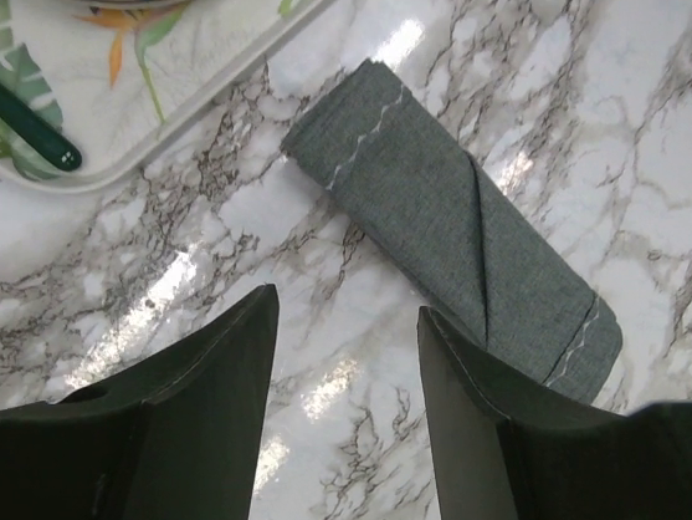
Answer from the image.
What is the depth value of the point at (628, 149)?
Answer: 354 mm.
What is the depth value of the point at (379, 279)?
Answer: 315 mm.
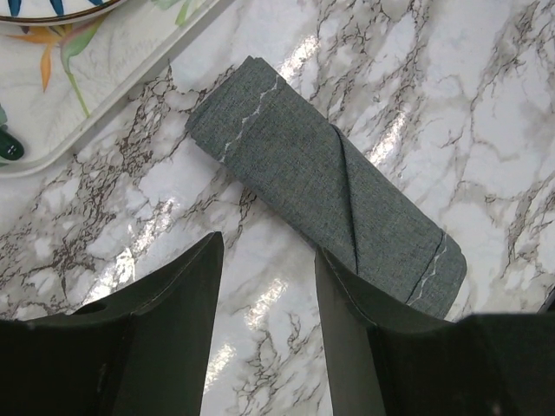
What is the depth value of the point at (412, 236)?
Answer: 280 mm.
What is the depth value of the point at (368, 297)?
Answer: 89 mm.
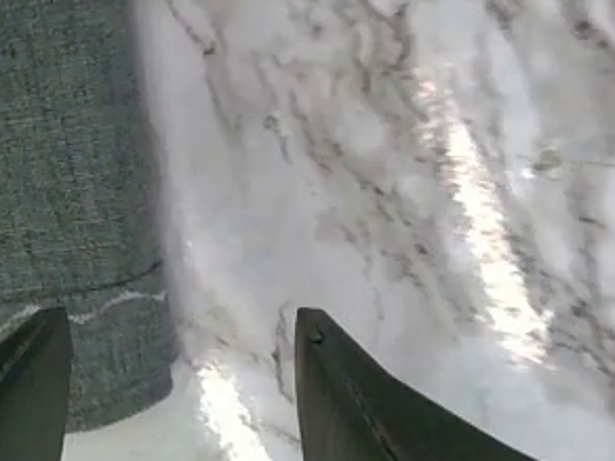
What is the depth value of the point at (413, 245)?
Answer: 222 mm.
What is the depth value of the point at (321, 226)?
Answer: 221 mm.
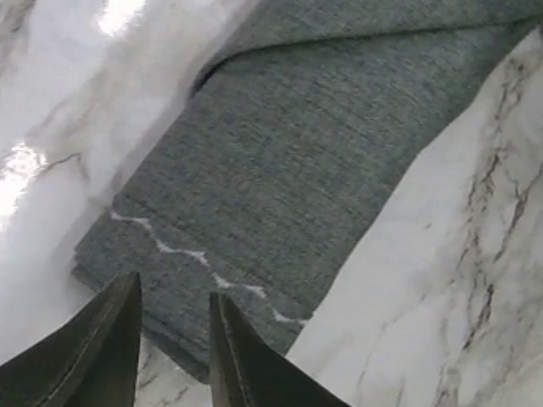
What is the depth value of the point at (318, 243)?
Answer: 218 mm.
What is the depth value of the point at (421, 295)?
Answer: 280 mm.
